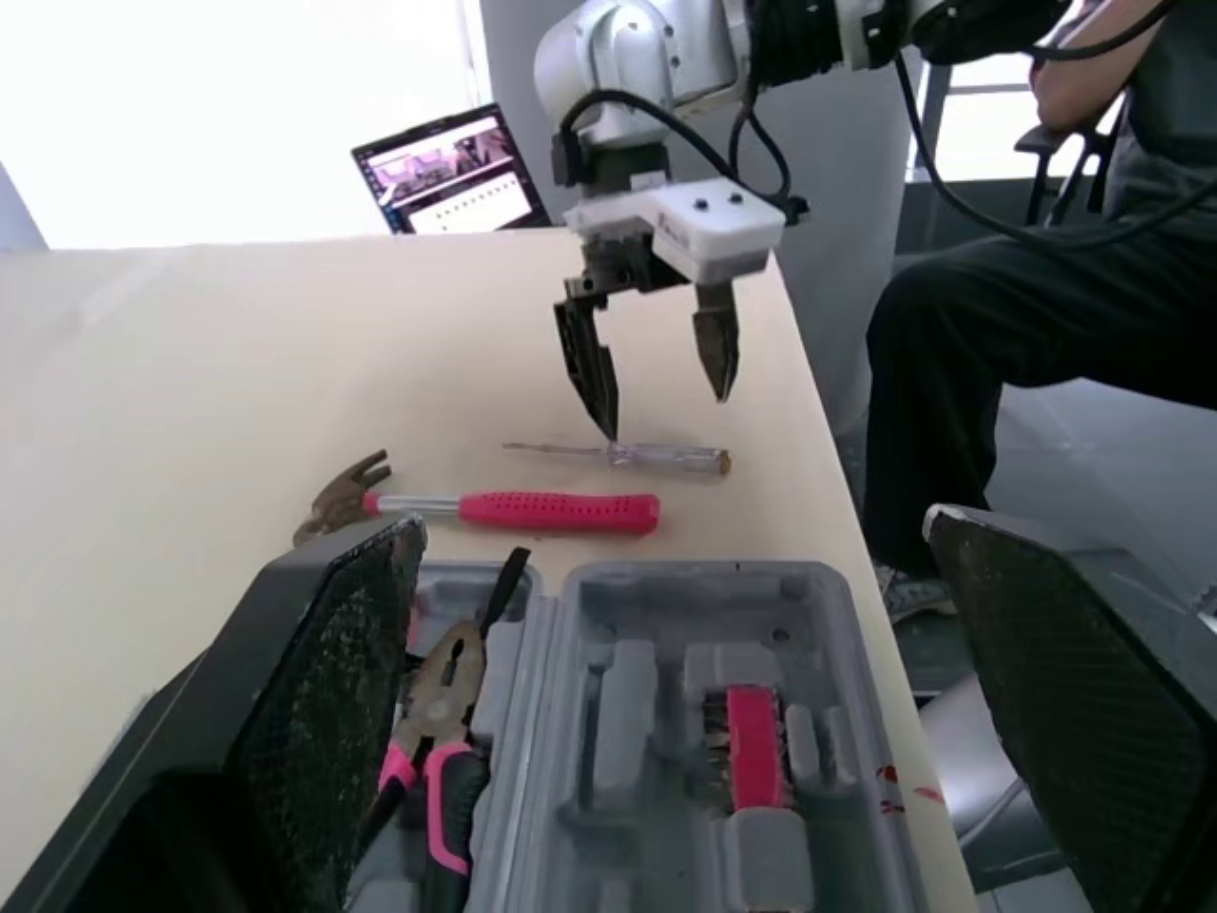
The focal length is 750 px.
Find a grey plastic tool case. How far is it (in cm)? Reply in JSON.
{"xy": [605, 816], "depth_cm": 24.0}
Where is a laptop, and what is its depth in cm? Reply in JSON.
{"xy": [449, 175], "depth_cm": 99.9}
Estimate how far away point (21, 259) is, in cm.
77.0
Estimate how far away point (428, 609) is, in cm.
31.3
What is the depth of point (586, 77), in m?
0.315
